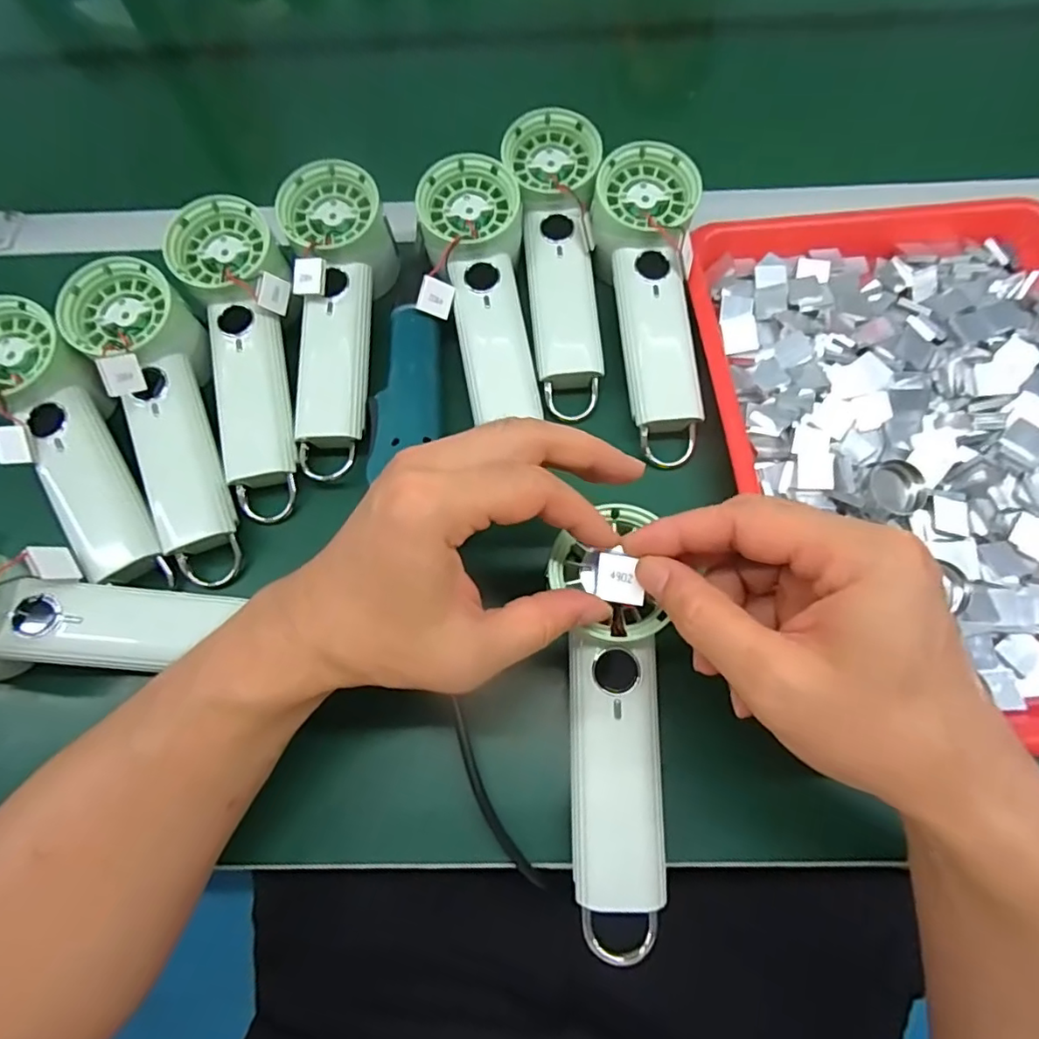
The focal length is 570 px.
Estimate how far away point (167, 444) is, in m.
0.302
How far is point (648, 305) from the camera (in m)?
0.337
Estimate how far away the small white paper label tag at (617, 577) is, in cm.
24.0
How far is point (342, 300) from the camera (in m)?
0.336
